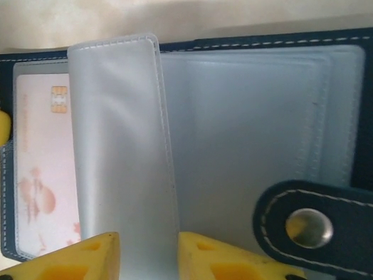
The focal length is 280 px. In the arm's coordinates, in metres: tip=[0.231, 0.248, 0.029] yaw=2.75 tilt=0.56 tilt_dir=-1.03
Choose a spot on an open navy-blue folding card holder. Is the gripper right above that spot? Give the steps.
Open navy-blue folding card holder: pixel (261, 45)
Going straight down, the gripper lands at: (160, 235)
Offset right in the picture ~ 0.030 m
Offset up in the picture ~ 0.066 m
Picture right, in the arm's axes = (cos(yaw), sin(yaw)) = (cos(2.75), sin(2.75)) = (-0.924, 0.382)
Picture up, in the arm's axes = (-sin(yaw), cos(yaw)) = (-0.382, -0.924)
Move = offset right * picture right + offset up * picture up = 0.030 * (-0.924, 0.382) + 0.066 * (-0.382, -0.924) = (-0.053, -0.050) m
Target = tip + move = (0.231, 0.248) + (-0.053, -0.050) = (0.178, 0.198) m
Distance to move = sqrt((-0.053)**2 + (-0.050)**2) = 0.073 m
Lined up (within 0.02 m)? 0.073 >= 0.02, so no
